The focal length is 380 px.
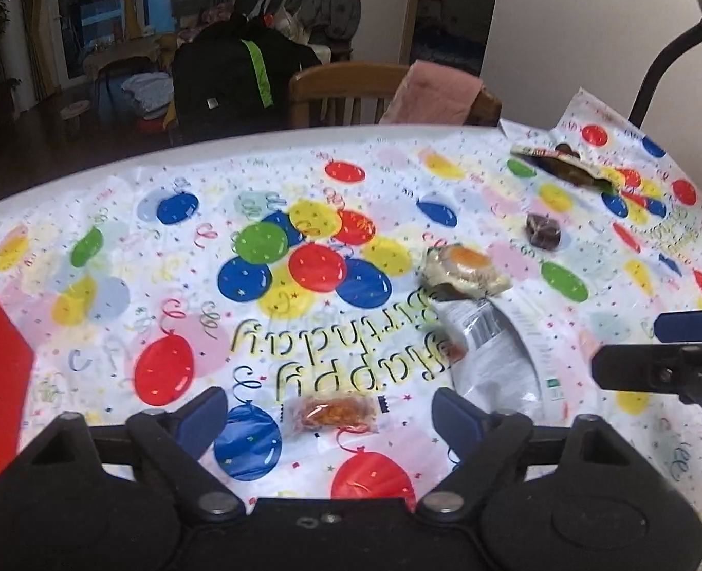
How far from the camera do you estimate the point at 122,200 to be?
13.08 inches

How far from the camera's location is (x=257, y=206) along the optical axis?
13.47 inches

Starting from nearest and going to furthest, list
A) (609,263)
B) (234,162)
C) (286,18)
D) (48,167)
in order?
(609,263)
(234,162)
(286,18)
(48,167)

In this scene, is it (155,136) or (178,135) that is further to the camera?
(155,136)

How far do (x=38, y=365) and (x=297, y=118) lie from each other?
654 mm

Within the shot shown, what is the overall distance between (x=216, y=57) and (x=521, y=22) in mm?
1253

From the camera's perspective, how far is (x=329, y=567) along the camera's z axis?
1.76 inches

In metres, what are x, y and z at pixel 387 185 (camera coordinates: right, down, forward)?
(0.038, -0.103, 0.387)

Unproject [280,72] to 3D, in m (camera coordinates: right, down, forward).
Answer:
(-0.308, -0.975, 1.541)

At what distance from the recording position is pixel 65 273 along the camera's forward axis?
0.262 m

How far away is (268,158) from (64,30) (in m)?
4.757

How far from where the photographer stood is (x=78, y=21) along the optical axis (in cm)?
269.8

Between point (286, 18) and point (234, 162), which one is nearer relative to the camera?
point (234, 162)

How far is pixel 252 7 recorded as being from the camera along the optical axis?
254.3 centimetres

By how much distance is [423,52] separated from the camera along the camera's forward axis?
9.659 ft

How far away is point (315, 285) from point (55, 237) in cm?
26.7

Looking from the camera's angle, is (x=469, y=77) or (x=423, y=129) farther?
(x=469, y=77)

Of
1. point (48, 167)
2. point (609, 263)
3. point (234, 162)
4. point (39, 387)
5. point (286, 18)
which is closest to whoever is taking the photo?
point (39, 387)

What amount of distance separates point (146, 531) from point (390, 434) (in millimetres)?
173

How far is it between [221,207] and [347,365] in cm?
19.8

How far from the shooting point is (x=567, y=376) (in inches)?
9.47

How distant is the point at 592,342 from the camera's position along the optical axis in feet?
0.869

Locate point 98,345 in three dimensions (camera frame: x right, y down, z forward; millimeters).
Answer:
(-172, 40, 219)
